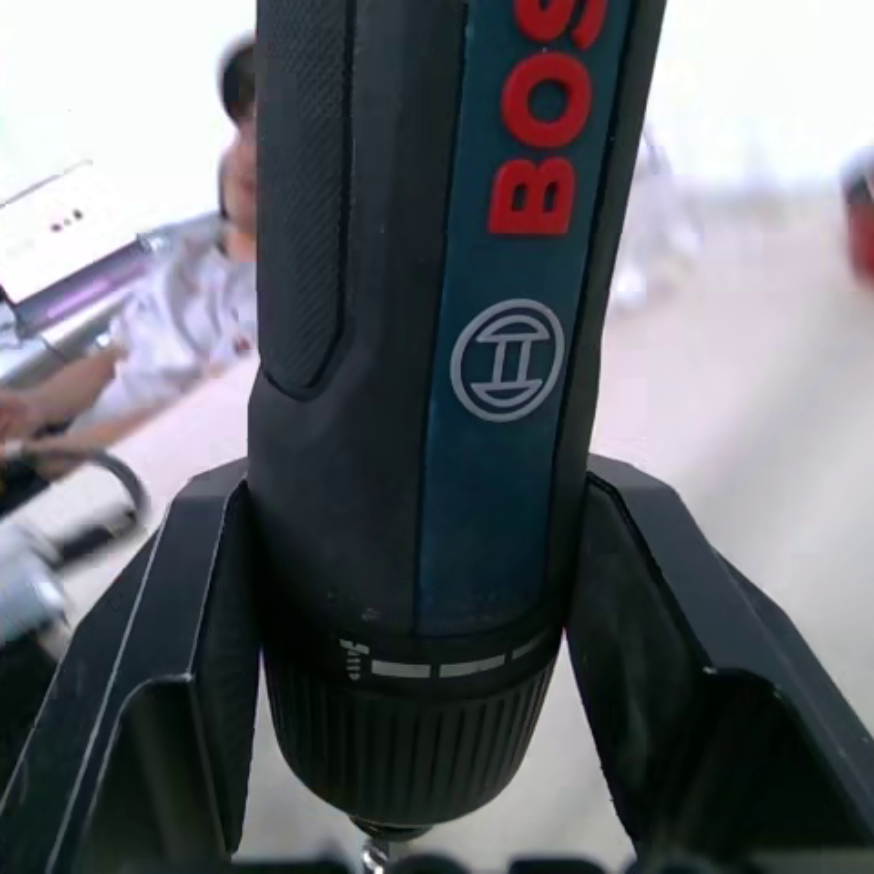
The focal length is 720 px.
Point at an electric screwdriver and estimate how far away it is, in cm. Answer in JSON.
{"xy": [450, 141], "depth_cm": 5.8}
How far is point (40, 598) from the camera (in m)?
0.212
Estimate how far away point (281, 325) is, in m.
0.070
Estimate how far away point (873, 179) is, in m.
0.381
